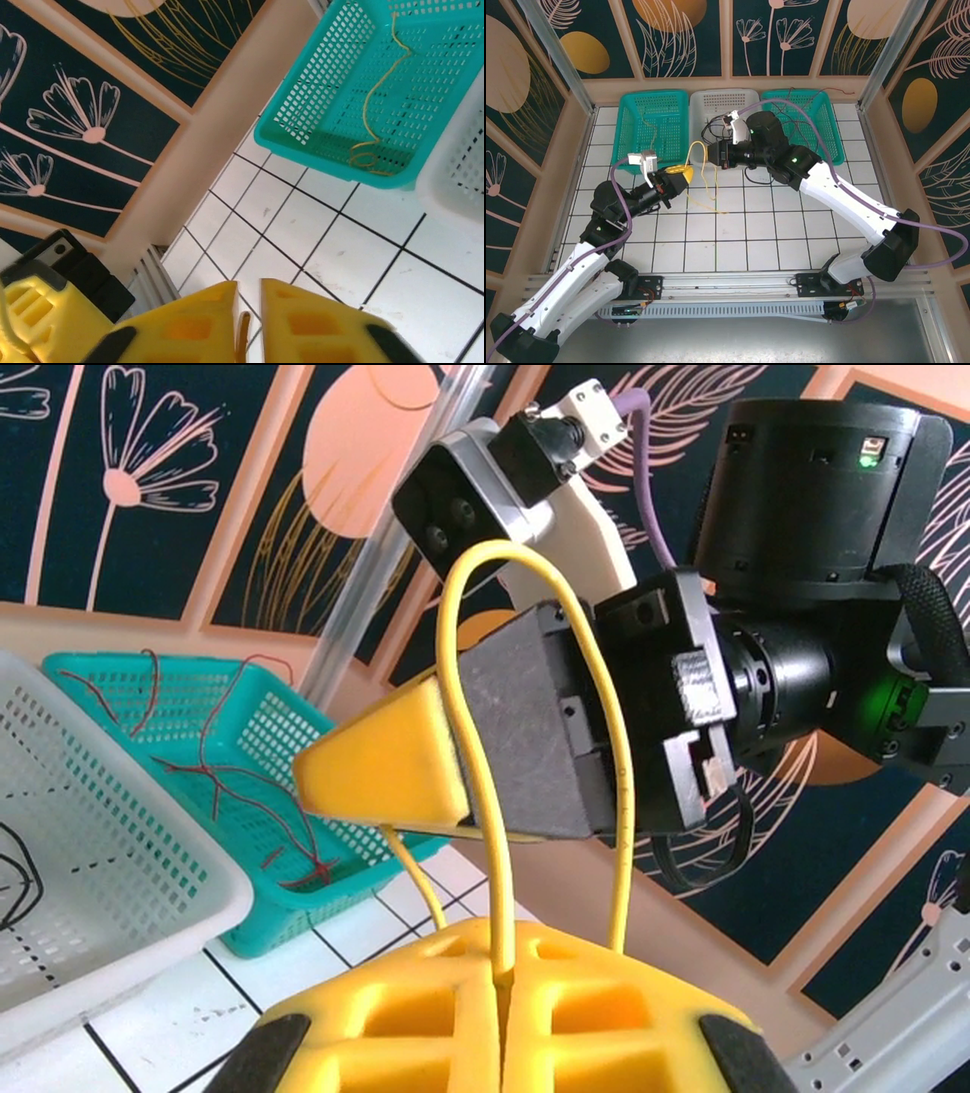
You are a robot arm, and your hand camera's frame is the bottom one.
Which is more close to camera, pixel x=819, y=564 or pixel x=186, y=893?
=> Going with pixel x=819, y=564.
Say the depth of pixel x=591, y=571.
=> Maybe 24.0 cm.
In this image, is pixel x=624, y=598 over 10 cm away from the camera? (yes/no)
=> Yes
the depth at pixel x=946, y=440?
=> 18.9 cm from the camera.
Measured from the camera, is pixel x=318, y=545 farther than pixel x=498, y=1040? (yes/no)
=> Yes
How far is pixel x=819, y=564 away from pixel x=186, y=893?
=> Straight line: 42.7 cm.
